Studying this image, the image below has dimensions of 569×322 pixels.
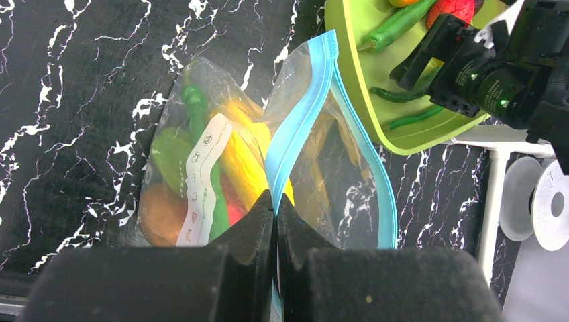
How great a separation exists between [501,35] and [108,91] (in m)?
0.453

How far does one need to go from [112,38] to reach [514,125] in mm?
435

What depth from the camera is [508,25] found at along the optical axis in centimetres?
33.3

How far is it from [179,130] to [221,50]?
4.60 inches

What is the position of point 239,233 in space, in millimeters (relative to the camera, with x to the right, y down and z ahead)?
(-12, 22, 91)

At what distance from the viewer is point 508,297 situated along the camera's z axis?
0.711 metres

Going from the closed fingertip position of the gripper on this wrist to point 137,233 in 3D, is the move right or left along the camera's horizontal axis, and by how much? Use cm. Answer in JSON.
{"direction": "left", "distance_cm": 16.4}

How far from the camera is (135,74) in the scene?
0.326 meters

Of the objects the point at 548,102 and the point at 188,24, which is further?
the point at 188,24

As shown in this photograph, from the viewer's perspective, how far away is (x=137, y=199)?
0.335 meters

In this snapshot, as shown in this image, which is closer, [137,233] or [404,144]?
[137,233]

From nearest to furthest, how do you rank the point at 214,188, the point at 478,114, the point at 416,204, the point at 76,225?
the point at 214,188, the point at 76,225, the point at 478,114, the point at 416,204

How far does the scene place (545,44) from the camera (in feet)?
0.846

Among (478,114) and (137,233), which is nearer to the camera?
(137,233)

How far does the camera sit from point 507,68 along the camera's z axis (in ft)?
0.965

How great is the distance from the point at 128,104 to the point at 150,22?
0.098 meters

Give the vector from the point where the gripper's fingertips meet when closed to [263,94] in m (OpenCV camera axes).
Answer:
(-0.019, -0.111, 0.241)

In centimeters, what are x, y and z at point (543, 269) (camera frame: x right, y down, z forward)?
(62.0, 24.8, 67.4)

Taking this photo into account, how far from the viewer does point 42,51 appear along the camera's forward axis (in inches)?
11.39

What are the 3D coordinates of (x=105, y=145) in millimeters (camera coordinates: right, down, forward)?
(-193, -21, 318)

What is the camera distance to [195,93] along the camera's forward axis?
1.093 feet

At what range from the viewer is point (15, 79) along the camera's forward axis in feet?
0.926

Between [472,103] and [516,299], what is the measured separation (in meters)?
0.642

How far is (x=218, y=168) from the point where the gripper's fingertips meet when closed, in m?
0.091

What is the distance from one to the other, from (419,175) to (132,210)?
466 mm

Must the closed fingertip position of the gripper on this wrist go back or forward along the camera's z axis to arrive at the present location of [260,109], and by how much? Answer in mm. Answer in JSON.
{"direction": "forward", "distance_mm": 239}

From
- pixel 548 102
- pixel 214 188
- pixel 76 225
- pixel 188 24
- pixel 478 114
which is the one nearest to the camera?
pixel 214 188
